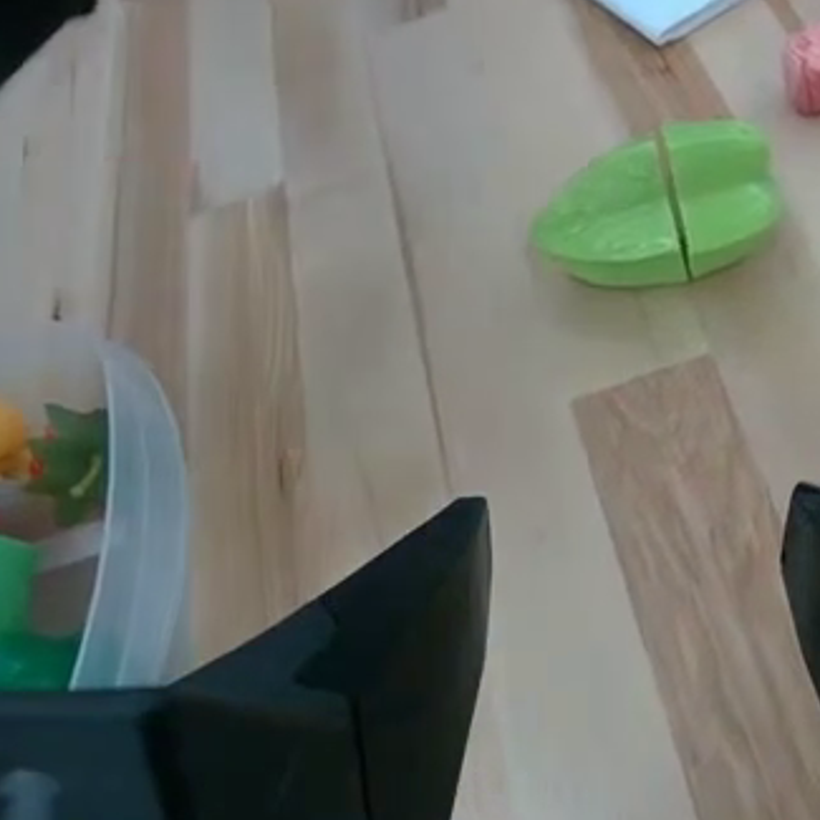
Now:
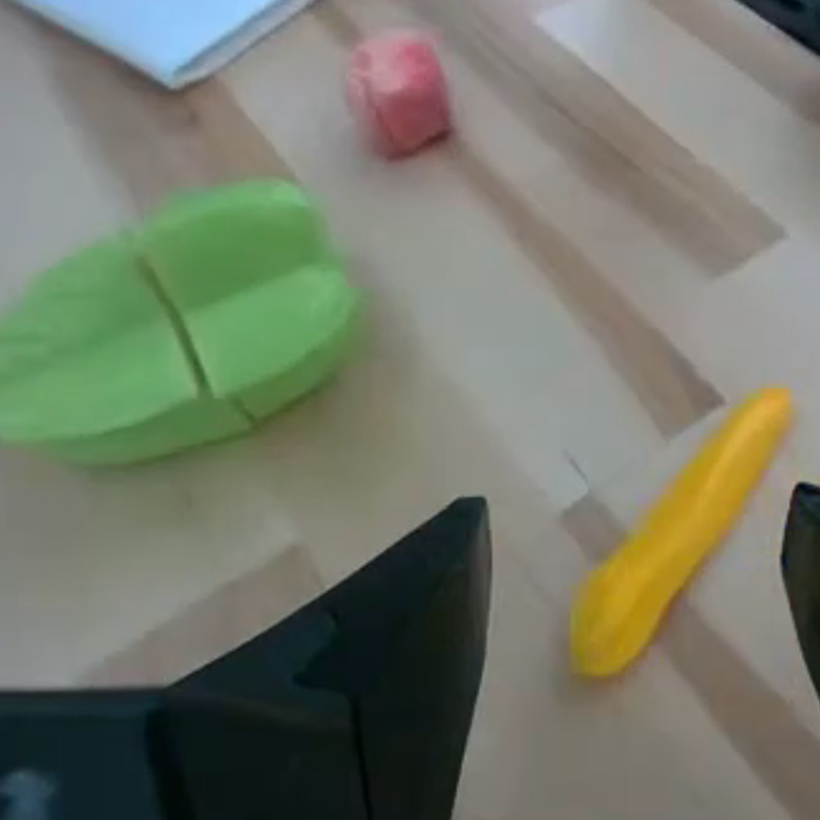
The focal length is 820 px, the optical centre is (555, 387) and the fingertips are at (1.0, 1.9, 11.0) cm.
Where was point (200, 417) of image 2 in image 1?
[665, 266]
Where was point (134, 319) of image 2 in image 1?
[650, 197]
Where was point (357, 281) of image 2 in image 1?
[779, 197]
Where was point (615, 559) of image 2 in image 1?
out of view
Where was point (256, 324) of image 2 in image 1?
[719, 213]
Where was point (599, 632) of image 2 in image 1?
out of view
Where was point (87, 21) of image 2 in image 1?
out of view
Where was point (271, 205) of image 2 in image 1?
[745, 140]
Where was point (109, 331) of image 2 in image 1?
[634, 202]
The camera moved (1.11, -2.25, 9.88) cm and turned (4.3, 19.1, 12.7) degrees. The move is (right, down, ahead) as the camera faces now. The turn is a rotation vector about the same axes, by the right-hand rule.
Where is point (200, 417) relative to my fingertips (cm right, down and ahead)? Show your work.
Same point in image 1: (665, 266)
Lens distortion: small
Without the rotation = (665, 266) rotated by (-4.3, -19.1, -12.7) degrees = (368, 336)
Shift in x = 368 − 200 = 168 px
Pixels from centre = 368 − 555 = -187 px
Depth = (focal length × move right − pixels from centre × move ahead) / shift = (820 × 1.11 − (-187) × 9.88) / 168 = (910.2 − (-1847.56)) / 168 = 2757.76 / 168 = 16.4 cm
Right of the camera = (x − centre x) × depth / focal length = (200 − 555) × 16.4 / 820 = -7.1 cm
Down from the camera = (y − centre y) × depth / focal length = (417 − 387) × 16.4 / 820 = 0.6 cm
Offset = (right, down, depth) − fingertips = (-7.1, 0.6, 16.4) − (1.0, 1.9, 11.0) = (-8.1, -1.3, 5.4) cm
Between the fingers? no
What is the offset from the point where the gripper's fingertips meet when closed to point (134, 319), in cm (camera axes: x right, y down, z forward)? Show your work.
Same point in image 1: (650, 197)
Lens distortion: small
Without the rotation = (650, 197) rotated by (-4.3, -19.1, -12.7) degrees = (338, 271)
Shift in x = 338 − 134 = 204 px
Pixels from centre = 338 − 555 = -217 px
Depth = (focal length × move right − pixels from centre × move ahead) / shift = (820 × 1.11 − (-217) × 9.88) / 204 = (910.2 − (-2143.96)) / 204 = 3054.16 / 204 = 15.0 cm
Right of the camera = (x − centre x) × depth / focal length = (134 − 555) × 15.0 / 820 = -7.7 cm
Down from the camera = (y − centre y) × depth / focal length = (319 − 387) × 15.0 / 820 = -1.2 cm
Offset = (right, down, depth) − fingertips = (-7.7, -1.2, 15.0) − (1.0, 1.9, 11.0) = (-8.7, -3.1, 4.0) cm
Between the fingers? no
